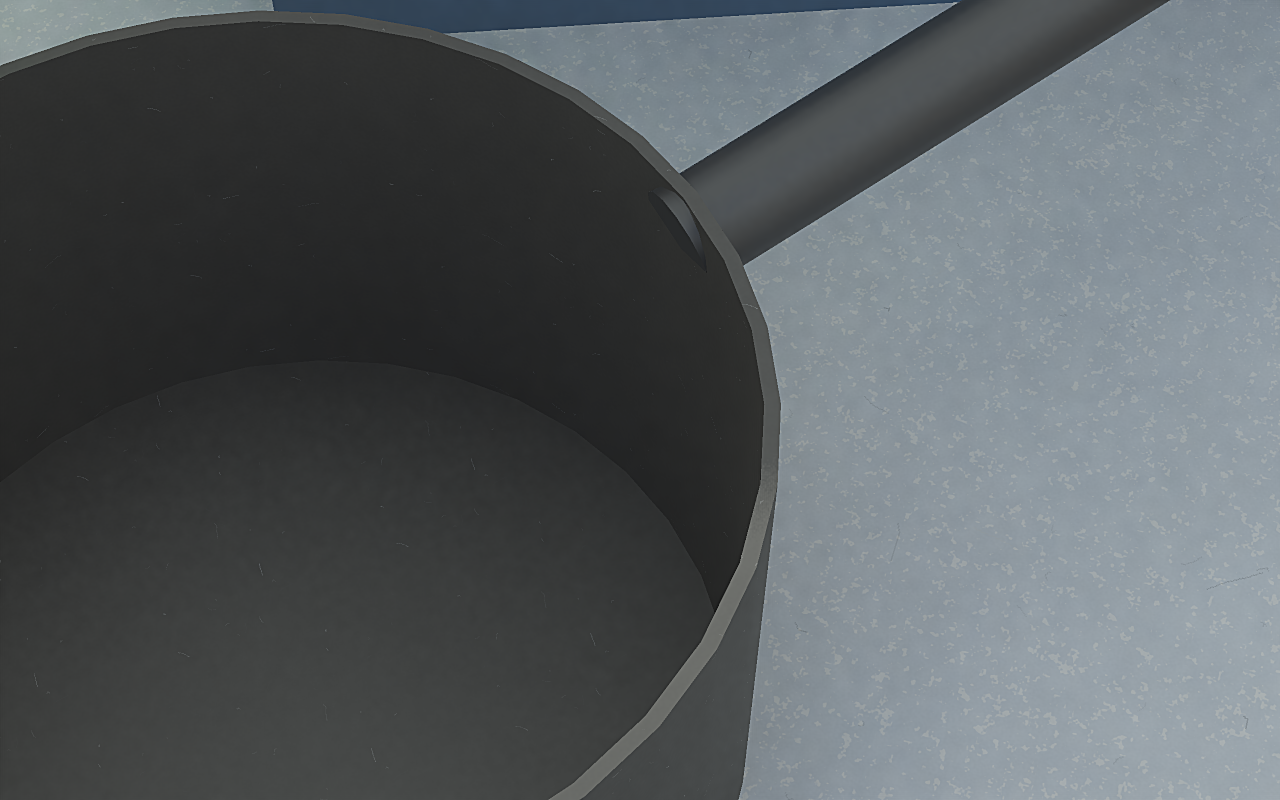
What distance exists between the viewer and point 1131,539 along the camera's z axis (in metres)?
0.564

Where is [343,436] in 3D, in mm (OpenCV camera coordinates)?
(-69, 8, 577)

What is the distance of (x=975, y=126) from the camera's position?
63.7 cm

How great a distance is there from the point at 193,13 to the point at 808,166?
0.807 feet

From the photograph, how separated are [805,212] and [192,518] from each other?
17.0 centimetres

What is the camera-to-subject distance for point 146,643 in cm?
54.5

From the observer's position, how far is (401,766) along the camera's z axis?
52.8 cm

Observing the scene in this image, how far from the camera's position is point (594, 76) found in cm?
64.7

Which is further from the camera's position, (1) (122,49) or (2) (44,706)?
(2) (44,706)

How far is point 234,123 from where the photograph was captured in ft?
1.718

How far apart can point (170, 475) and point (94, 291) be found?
0.158 feet

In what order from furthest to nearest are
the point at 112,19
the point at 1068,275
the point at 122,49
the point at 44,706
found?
the point at 112,19
the point at 1068,275
the point at 44,706
the point at 122,49

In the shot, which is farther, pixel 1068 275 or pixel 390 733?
pixel 1068 275

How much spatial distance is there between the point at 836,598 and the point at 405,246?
124 millimetres

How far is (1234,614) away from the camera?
1.813ft

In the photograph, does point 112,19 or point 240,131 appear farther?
point 112,19

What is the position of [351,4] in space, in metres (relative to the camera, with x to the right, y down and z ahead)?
(-0.075, -0.102, 0.645)

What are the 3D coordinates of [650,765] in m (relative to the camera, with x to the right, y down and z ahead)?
(0.002, 0.061, 0.417)

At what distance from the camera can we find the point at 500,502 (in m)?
0.566

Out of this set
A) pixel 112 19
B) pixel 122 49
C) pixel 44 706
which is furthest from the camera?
pixel 112 19

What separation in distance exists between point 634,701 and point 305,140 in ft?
0.456

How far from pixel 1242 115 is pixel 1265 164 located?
17mm

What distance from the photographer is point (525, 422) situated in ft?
1.900
